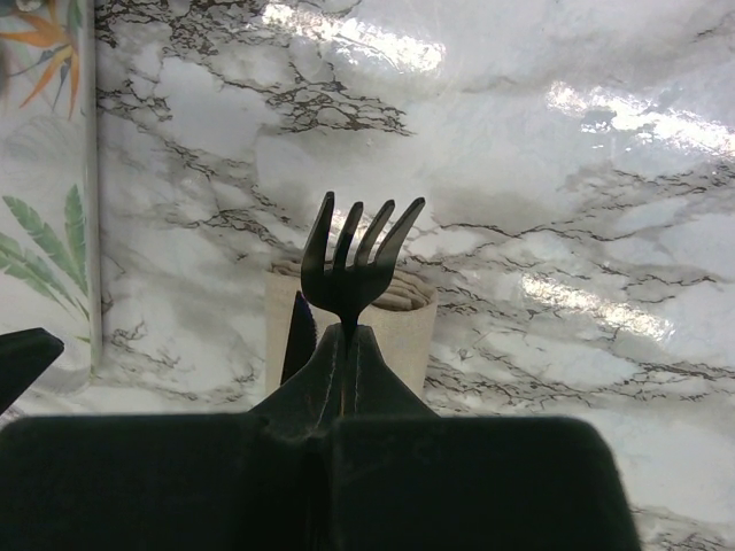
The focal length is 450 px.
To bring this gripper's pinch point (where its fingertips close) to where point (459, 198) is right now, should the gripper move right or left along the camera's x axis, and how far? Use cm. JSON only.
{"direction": "right", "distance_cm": 4.8}

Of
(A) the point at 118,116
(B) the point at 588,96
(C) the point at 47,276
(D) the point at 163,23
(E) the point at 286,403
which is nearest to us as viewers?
(E) the point at 286,403

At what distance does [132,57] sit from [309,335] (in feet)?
0.54

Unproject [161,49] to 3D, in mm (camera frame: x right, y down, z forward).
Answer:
(-101, -110, 216)

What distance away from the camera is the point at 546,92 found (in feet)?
0.61

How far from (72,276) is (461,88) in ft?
0.83

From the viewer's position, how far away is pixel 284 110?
0.21 meters

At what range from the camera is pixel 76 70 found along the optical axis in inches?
8.88

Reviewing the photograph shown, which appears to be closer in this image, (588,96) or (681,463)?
(588,96)

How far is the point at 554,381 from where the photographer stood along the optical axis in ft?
0.78

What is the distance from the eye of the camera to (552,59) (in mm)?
181

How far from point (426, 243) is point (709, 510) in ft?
0.71

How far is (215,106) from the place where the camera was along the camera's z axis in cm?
22.1

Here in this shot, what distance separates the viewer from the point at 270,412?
81mm

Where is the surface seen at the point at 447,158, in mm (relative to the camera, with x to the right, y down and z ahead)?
(35, -54, 206)

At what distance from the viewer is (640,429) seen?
0.776ft

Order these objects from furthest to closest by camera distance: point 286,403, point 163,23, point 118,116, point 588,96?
point 118,116 > point 163,23 > point 588,96 > point 286,403

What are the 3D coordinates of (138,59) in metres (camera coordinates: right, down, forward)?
(-0.115, -0.108, 0.220)

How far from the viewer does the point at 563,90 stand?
185 millimetres

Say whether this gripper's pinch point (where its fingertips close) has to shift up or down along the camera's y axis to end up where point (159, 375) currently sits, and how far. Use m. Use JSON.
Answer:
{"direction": "down", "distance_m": 0.047}

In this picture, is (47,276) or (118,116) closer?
(118,116)

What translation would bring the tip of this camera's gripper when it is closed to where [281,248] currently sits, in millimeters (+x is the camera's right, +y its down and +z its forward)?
(-42, -35, 95)

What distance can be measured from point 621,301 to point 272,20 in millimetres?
207

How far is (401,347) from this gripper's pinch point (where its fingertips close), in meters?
0.07

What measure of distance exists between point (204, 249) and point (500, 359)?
0.17 m

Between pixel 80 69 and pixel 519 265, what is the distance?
24.0cm

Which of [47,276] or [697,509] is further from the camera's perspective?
[47,276]
